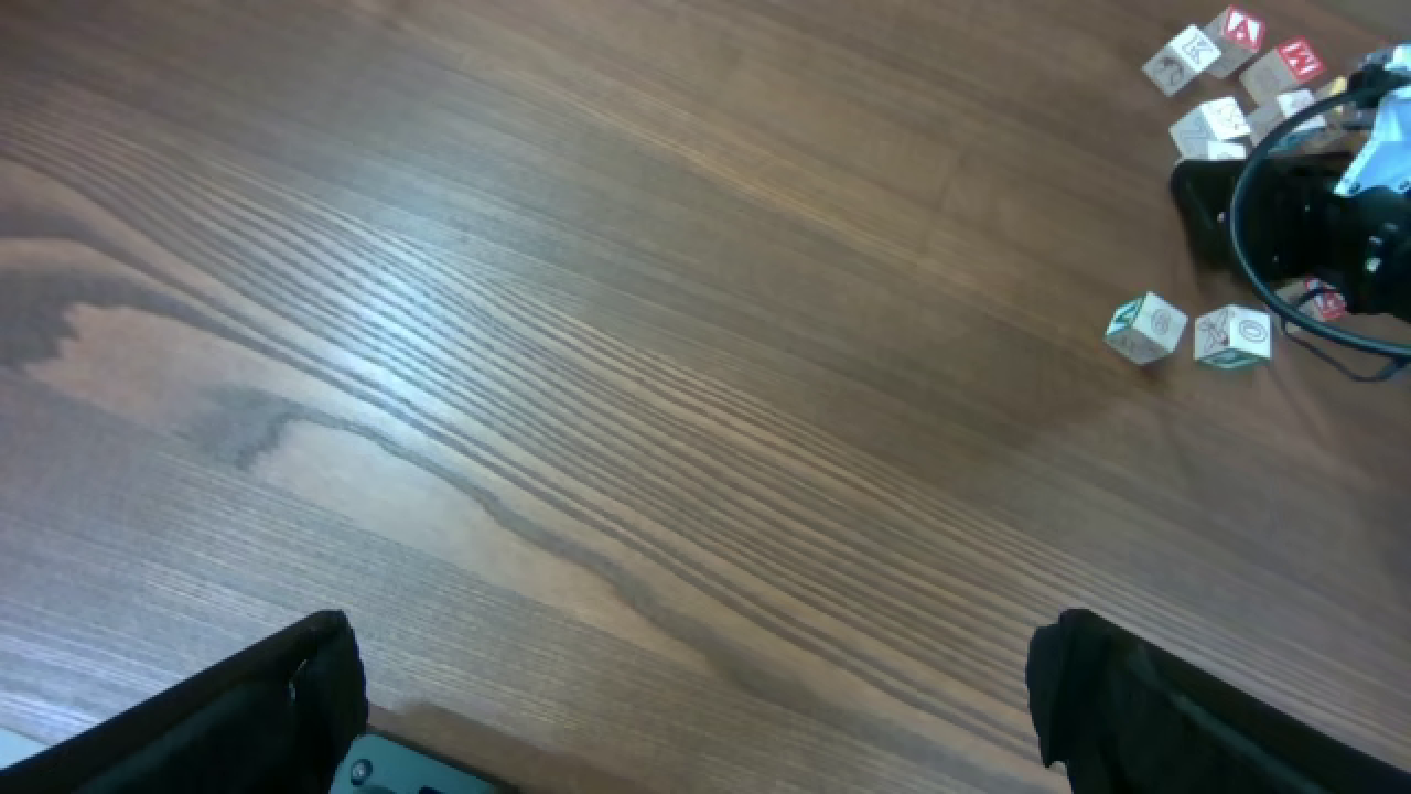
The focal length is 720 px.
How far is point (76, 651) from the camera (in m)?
0.34
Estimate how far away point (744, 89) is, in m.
0.47
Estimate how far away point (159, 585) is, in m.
0.35
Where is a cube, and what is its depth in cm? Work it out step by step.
Pixel: (1143, 329)
Edges: (1127, 358), (1165, 301)
Span in the image = √((1165 - 1127)² + (358 - 301)²) = 69 px
Actual span ≈ 4.1 cm
Distance from the camera = focal length · actual span / span in the image = 720 · 4.1 / 69 = 42.8 cm
